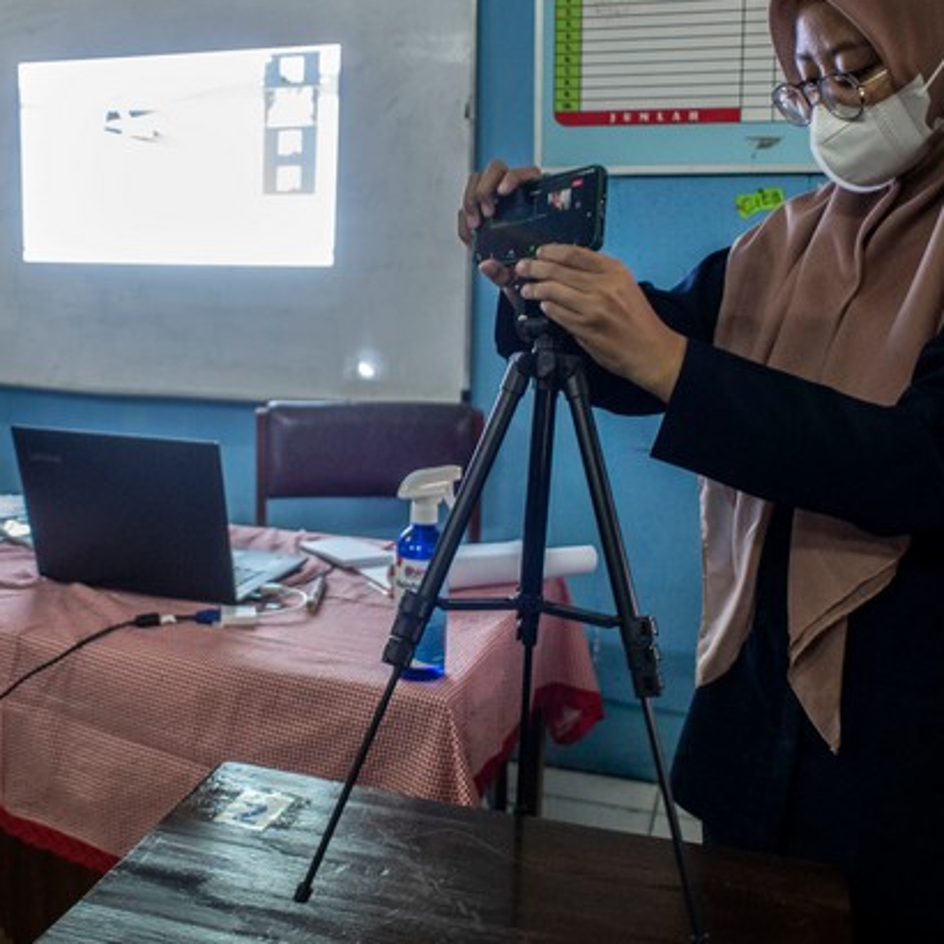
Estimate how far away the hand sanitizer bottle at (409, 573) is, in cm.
149.4
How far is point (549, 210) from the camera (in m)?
0.94
